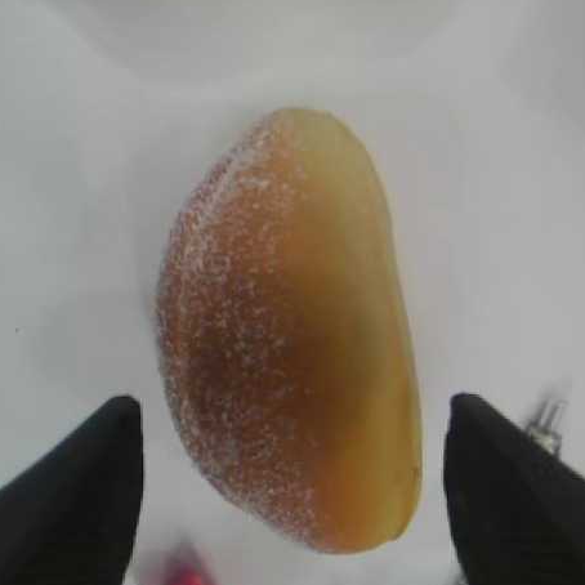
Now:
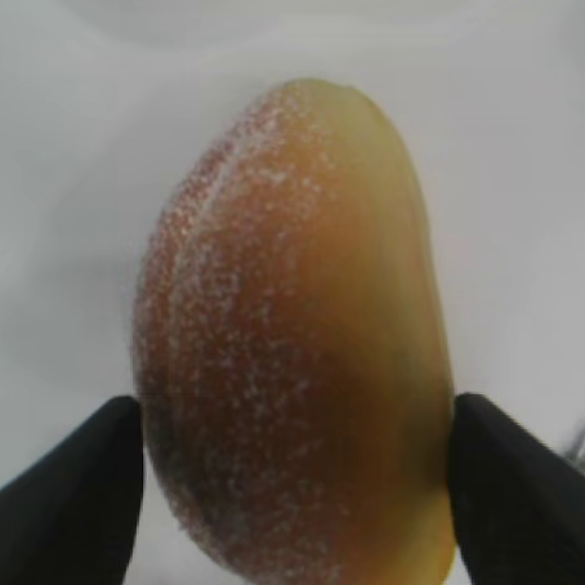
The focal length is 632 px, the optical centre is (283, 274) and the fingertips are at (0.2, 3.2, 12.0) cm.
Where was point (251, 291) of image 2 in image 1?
[241, 270]
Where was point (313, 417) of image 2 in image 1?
[289, 368]
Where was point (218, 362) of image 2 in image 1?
[215, 323]
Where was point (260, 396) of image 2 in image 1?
[247, 349]
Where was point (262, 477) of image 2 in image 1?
[248, 412]
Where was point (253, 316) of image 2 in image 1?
[241, 289]
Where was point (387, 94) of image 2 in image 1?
[358, 117]
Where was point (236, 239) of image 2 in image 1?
[230, 230]
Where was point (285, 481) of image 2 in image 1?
[266, 416]
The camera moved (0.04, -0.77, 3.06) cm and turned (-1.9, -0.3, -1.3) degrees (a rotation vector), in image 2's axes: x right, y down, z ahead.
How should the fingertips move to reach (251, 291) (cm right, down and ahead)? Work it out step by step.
Same point in image 1: (241, 270)
Lens distortion: small
Corrected for the turn = (241, 270) rotated by (1.9, 0.3, 1.3) degrees = (245, 248)
Disparity in y = 248 - 291 = -43 px
Pixels from centre = 248 - 274 = -26 px
Depth = (focal length · move down - pixels from centre · move ahead) / disparity = (632 · (-0.77) - (-26) · 3.06) / (-43) = (-486.64 - (-79.56)) / (-43) = -407.08 / (-43) = 9.5 cm
Right of the camera = (x - centre x) · depth / focal length = (251 - 283) · 9.5 / 632 = -0.5 cm
Down from the camera = (y - centre y) · depth / focal length = (291 - 274) · 9.5 / 632 = 0.3 cm
Offset = (right, down, depth) - fingertips = (-0.5, 0.3, 9.5) - (0.2, 3.2, 12.0) = (-0.7, -2.9, -2.5) cm
If I closed now, would that point be between the fingertips? no
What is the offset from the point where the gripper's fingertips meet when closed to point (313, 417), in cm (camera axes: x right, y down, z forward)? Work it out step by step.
Same point in image 1: (289, 368)
Lens distortion: small
Corrected for the turn = (289, 368) rotated by (1.9, 0.3, 1.3) degrees = (290, 347)
Disparity in y = 347 - 417 = -70 px
Pixels from centre = 347 - 274 = 73 px
Depth = (focal length · move down - pixels from centre · move ahead) / disparity = (632 · (-0.77) - 73 · 3.06) / (-70) = (-486.64 - 223.38) / (-70) = -710.02 / (-70) = 10.1 cm
Right of the camera = (x - centre x) · depth / focal length = (313 - 283) · 10.1 / 632 = 0.5 cm
Down from the camera = (y - centre y) · depth / focal length = (417 - 274) · 10.1 / 632 = 2.3 cm
Offset = (right, down, depth) - fingertips = (0.5, 2.3, 10.1) - (0.2, 3.2, 12.0) = (0.3, -0.9, -1.9) cm
If I closed now, would that point be between the fingertips? maybe
